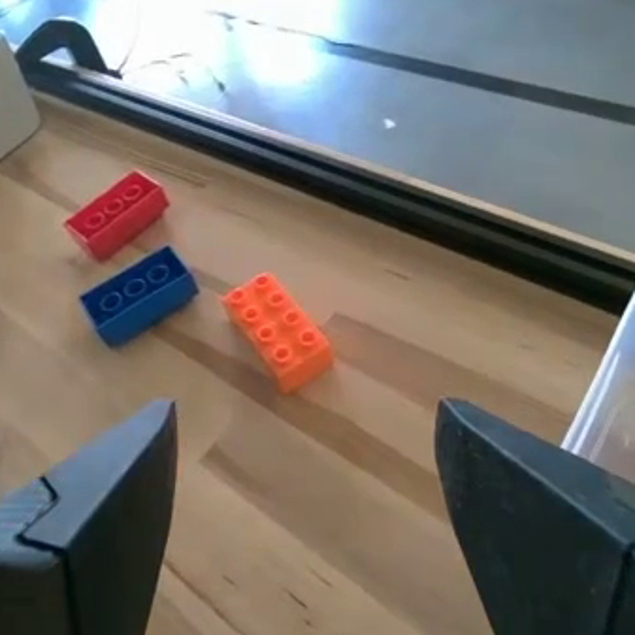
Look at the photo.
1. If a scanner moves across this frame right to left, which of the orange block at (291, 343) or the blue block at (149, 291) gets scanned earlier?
the orange block
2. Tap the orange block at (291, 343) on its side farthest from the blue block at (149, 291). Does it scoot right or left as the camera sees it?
left
